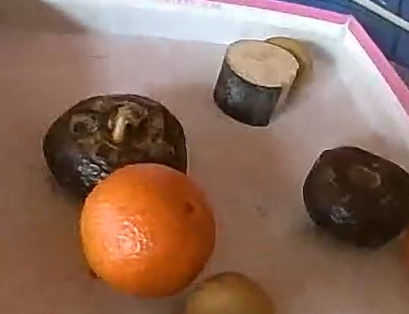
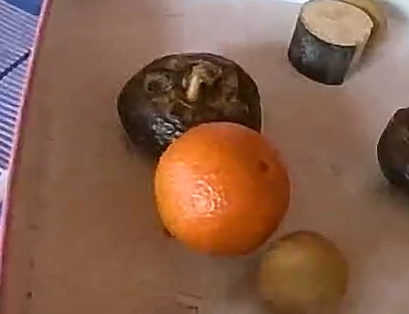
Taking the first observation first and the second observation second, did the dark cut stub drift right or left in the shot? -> Right
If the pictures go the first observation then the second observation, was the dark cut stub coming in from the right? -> No
